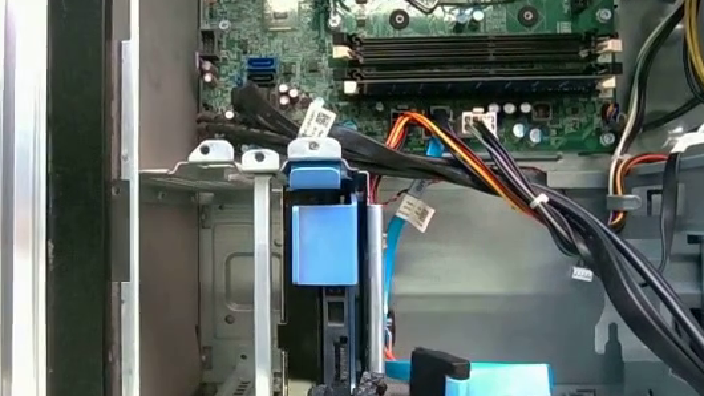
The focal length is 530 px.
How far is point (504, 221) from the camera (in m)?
0.324
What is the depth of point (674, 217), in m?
0.237
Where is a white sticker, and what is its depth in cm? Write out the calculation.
Position in the image: (413, 210)
Edge pixels: (399, 205), (429, 220)
Apparent size = √((429 - 399)² + (220 - 205)²) = 34 px
Actual size ≈ 1.7 cm
Depth = focal length · actual size / apparent size = 530 · 1.7 / 34 = 26.5 cm
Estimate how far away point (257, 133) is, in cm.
26.0
